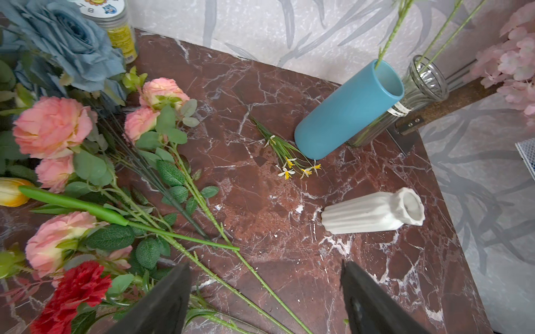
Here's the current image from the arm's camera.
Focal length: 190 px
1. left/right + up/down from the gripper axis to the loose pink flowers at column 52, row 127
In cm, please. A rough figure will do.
left 23 / up 3
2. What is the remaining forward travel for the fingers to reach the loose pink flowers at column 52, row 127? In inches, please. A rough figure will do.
5
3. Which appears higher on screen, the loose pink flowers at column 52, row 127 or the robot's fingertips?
the loose pink flowers at column 52, row 127
